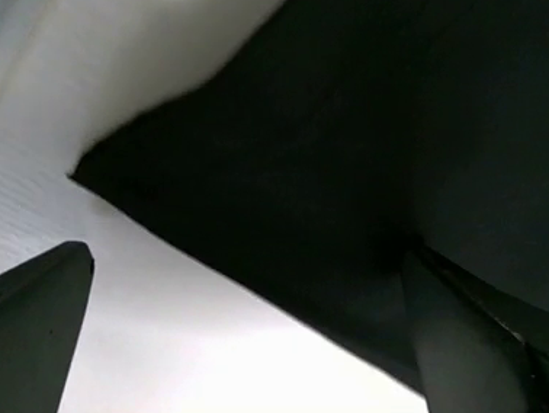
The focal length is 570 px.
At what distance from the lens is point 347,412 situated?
22.4cm

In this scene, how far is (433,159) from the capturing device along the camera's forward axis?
0.444ft

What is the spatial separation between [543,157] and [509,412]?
2.79 inches

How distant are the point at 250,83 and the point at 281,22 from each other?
0.01m

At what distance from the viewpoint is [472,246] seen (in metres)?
0.15

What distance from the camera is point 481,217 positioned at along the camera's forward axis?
0.14 meters

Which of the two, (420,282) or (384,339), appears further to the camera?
(384,339)

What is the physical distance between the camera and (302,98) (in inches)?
4.96

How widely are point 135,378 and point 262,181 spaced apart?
0.353 feet

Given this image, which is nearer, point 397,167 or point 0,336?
point 0,336

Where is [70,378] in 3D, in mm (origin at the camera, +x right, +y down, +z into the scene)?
(-74, 62, 207)

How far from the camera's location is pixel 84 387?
21.1 cm

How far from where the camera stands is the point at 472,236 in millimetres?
149

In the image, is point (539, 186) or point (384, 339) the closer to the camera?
point (539, 186)

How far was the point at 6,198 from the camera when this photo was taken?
0.487 ft

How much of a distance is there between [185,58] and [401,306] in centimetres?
9.4

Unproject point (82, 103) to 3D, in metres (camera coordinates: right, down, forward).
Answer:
(-0.044, -0.024, 0.130)

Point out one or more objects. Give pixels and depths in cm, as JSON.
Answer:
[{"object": "leg hem", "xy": [175, 181], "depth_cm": 14.1}]
